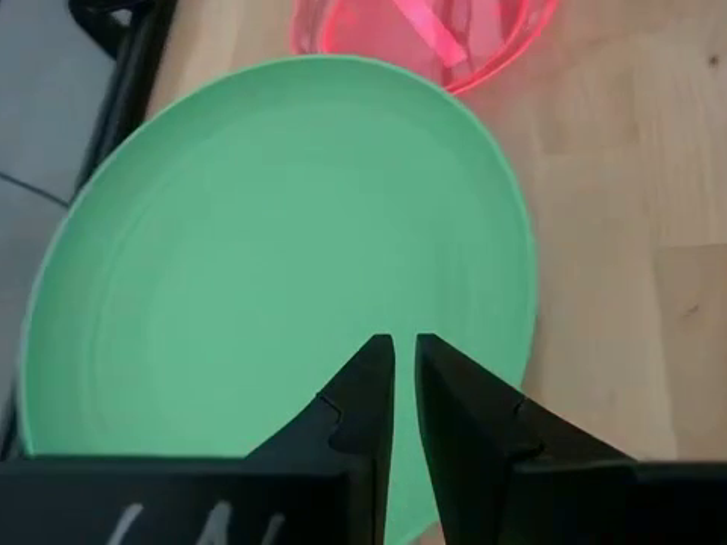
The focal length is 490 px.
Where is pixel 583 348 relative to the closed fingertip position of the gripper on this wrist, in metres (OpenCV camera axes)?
(0.075, 0.009, 0.080)

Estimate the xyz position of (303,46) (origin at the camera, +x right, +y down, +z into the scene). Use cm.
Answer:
(-3.6, -13.6, 29.5)

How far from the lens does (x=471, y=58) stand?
0.254 m

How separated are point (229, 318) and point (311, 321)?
0.045 metres

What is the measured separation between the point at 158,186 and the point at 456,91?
17.2cm

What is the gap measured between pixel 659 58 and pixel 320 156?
6.49 inches

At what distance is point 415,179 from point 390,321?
0.068m

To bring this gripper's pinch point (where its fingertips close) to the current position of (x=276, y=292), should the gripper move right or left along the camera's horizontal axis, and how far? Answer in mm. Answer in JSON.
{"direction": "left", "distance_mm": 53}

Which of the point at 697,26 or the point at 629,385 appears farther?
the point at 697,26

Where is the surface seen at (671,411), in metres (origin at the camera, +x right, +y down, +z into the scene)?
(0.110, 0.049, 0.172)

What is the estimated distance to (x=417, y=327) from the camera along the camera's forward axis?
8.37 inches

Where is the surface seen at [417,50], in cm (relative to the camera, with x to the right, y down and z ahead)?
(2.9, -12.1, 26.7)

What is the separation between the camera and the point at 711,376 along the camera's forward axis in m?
0.172

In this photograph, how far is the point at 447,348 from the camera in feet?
0.316

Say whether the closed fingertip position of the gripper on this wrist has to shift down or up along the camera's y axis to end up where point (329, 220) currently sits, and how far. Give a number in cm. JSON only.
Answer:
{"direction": "up", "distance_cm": 4.6}

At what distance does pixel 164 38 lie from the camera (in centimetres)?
34.7

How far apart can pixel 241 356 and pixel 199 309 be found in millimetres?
38

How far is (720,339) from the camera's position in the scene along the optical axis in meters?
0.175

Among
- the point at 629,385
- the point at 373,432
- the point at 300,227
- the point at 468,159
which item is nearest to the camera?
the point at 373,432

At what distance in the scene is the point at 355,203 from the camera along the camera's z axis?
0.800 feet

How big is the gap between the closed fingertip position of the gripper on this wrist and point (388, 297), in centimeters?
11.3

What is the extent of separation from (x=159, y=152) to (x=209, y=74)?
3.00 inches

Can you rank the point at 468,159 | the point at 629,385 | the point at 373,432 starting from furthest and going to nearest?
the point at 468,159, the point at 629,385, the point at 373,432

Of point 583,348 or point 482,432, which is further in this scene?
point 583,348

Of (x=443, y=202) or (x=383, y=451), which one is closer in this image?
(x=383, y=451)

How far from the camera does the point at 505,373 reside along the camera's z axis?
0.184 m

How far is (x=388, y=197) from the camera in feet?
0.779
